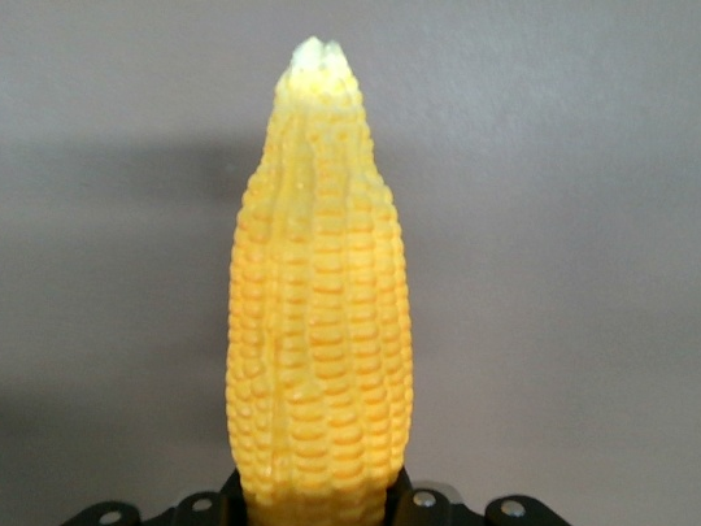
How far is the corn at (317,322) from where the picture was taken, in mm?
That's 113 millimetres.

How far is the spot at (408,486) from where the picture was taken, in mm?
That's 124 millimetres.

How far is the spot at (301,334) from where the picture was taken, in mm?
That's 113 millimetres.

How far is the spot at (170,309) from where the picture was taken, in mm?
That's 287 millimetres.

How far is the spot at (20,178) from where the picture was taken, in mm?
That's 271 millimetres.

How far is the spot at (539,56) from where the picture was taken, in mm?
That's 243 millimetres.

I'd like the distance from the camera to the spot at (599,478). Give it in mm.
302 millimetres, roughly.

